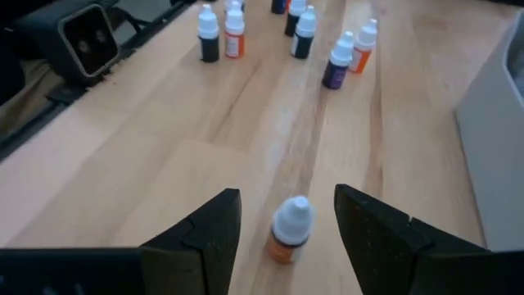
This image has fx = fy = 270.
Do I correct left or right to get aligned with the orange label located at [233, 39]?
Left
What left-right and up-down translation of the end effector aligns it with the white cap located at [293, 216], leaving depth alone in centimetres?
0.2 cm right and 1.1 cm down
what's the forward distance to the orange label located at [233, 39] from the fingertips along the gripper's axis
(Unit: centimetres)
16.9 cm
